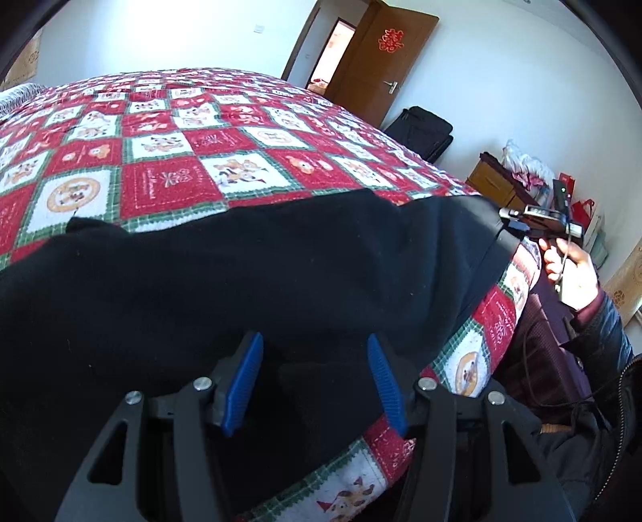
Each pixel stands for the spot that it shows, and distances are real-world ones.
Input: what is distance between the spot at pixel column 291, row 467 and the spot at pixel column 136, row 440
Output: Estimated: 2.9 inches.
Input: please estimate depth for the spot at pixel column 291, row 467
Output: 3.5 inches from the camera.
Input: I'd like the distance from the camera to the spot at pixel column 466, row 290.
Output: Somewhere near 8.8 inches.
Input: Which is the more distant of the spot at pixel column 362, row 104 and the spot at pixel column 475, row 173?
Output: The farther one is the spot at pixel column 362, row 104.
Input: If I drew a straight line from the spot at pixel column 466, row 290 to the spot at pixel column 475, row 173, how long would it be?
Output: I'd say 61.8 inches.
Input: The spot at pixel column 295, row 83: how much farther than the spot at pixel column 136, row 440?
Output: The spot at pixel column 295, row 83 sits 133.2 inches further back.
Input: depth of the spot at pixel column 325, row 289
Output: Roughly 5.8 inches.
